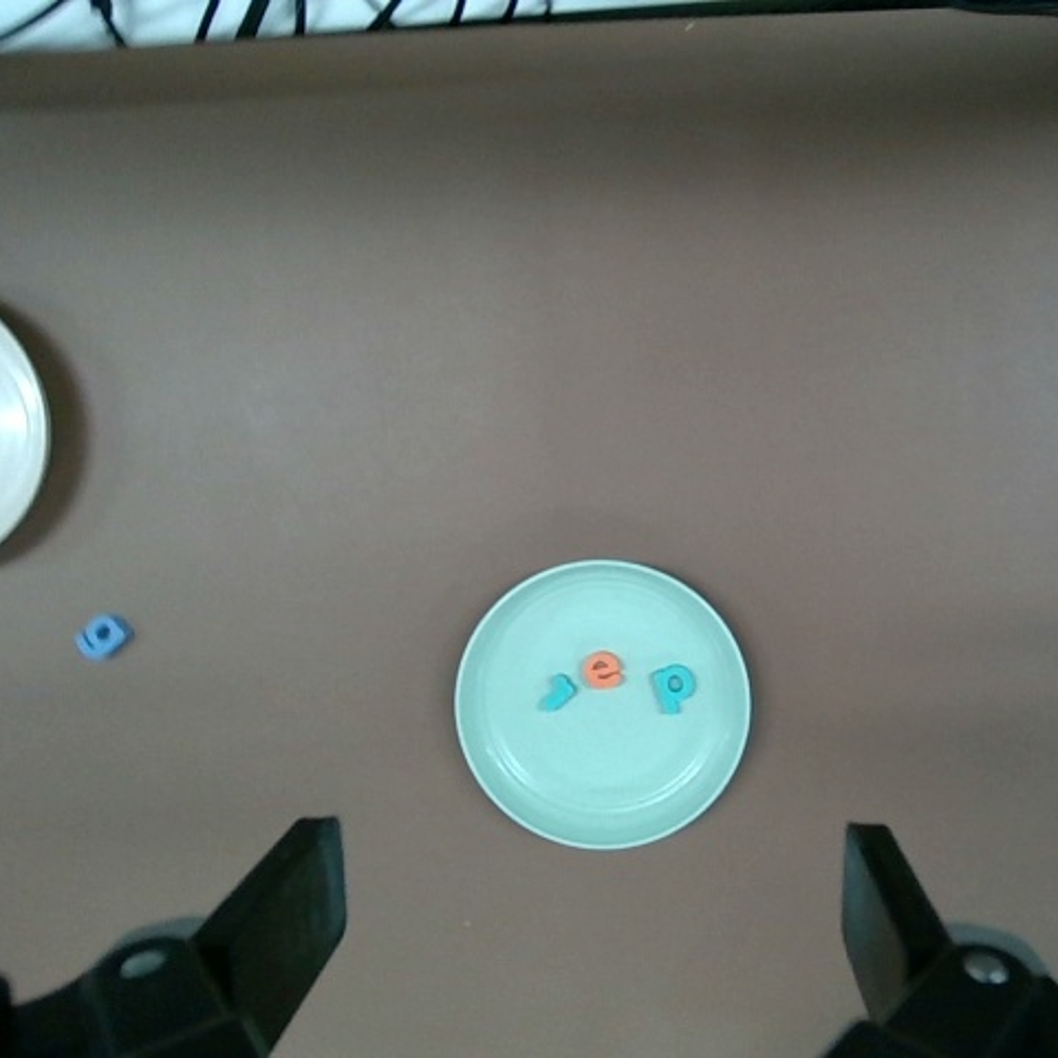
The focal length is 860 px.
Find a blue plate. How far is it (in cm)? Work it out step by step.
Pixel: (600, 682)
Opposite edges: (457, 704), (750, 704)
Size in the image = 750 - 457 = 293 px
Real size ≈ 19.9 cm
Distance = focal length × real size / size in the image = 860 × 19.9 / 293 = 58.4 cm
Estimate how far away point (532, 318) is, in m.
0.581
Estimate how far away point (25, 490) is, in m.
0.571
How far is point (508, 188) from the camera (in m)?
0.576
